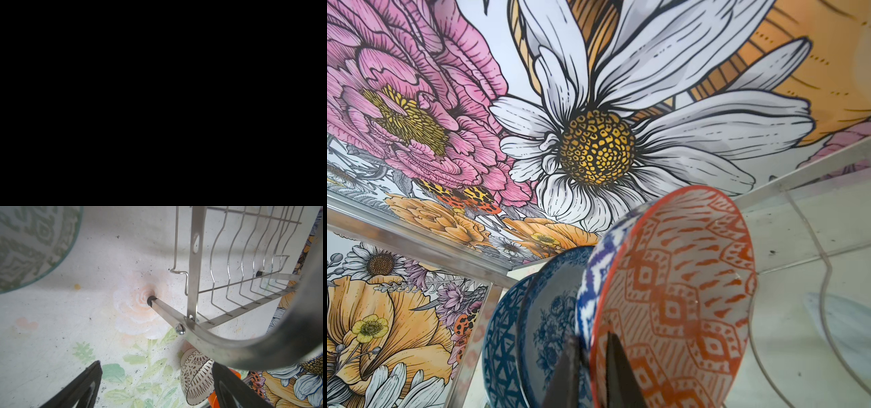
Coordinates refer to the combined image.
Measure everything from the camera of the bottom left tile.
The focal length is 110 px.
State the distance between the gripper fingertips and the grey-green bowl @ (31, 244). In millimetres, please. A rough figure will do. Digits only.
140
